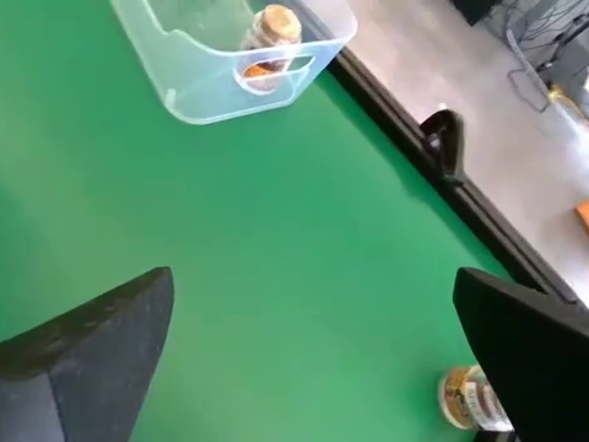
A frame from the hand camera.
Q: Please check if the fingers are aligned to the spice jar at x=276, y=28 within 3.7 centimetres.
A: no
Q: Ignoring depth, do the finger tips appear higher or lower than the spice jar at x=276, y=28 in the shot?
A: lower
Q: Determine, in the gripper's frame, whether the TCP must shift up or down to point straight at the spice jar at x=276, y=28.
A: up
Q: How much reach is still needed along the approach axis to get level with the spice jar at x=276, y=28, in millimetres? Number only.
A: 217
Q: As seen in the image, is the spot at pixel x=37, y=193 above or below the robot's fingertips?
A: above
